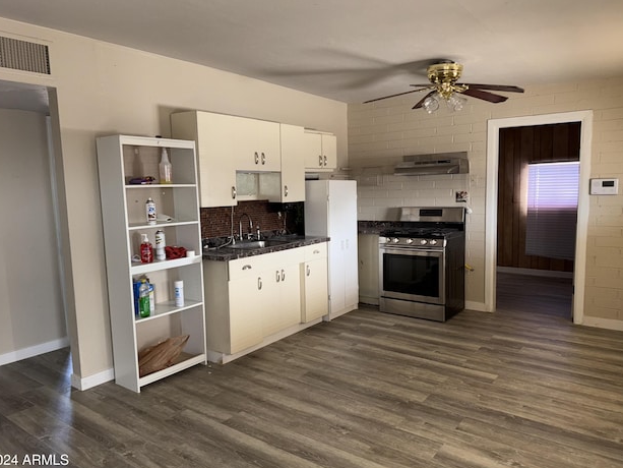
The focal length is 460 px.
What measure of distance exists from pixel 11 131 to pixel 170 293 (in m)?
1.99

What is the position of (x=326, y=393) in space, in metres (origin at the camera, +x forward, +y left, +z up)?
(3.27, -0.11, -1.14)

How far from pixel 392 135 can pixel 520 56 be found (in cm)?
208

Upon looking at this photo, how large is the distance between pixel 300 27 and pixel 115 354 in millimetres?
2708

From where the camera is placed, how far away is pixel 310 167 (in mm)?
4964

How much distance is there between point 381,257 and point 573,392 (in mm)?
2446

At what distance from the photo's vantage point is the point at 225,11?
275 centimetres

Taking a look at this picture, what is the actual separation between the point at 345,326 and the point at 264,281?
120cm

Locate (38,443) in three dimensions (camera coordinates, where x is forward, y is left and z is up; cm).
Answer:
(269, 161, -123)

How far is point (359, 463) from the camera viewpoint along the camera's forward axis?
7.99 ft

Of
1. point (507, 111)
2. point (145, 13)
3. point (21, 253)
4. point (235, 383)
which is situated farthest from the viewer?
point (507, 111)

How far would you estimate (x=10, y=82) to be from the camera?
9.60 ft

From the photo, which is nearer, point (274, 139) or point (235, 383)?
point (235, 383)

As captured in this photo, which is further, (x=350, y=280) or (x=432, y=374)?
(x=350, y=280)

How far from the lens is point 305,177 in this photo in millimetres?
5170

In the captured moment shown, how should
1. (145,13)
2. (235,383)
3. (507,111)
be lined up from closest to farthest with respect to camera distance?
(145,13) → (235,383) → (507,111)

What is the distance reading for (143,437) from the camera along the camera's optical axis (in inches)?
107

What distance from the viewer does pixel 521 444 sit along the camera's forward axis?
8.49 feet

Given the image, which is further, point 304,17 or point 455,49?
point 455,49

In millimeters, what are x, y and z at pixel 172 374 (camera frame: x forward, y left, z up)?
(3613, 1100, -1113)

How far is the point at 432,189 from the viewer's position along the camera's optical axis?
5507 millimetres

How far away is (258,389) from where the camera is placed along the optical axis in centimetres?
334

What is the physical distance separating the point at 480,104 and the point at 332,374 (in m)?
3.45
